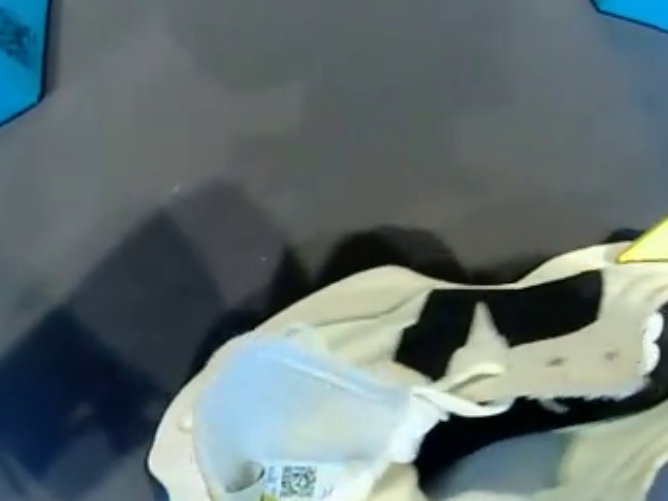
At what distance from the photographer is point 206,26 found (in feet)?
0.735

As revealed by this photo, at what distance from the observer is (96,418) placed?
0.633 feet

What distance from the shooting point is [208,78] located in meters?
0.218

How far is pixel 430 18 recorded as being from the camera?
0.733ft

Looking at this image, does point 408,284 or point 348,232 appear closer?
point 408,284

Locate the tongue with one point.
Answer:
(292, 430)

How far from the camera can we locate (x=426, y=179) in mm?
209

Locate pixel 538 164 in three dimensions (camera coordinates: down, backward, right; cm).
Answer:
(-5.4, -21.0, 11.7)

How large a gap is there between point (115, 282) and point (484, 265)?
197 mm

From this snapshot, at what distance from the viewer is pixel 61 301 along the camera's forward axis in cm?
20.2

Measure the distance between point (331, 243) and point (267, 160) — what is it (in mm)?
55

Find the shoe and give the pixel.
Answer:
[544,445]

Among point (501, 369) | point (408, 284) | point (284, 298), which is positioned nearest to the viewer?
point (501, 369)

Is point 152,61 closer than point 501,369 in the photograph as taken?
No

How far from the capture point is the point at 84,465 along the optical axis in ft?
0.619

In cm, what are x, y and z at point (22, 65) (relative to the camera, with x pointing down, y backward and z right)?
(-14.0, -19.7, -19.2)

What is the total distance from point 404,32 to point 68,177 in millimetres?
220

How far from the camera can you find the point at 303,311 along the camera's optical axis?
0.181 meters

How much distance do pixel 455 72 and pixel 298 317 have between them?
0.545 ft
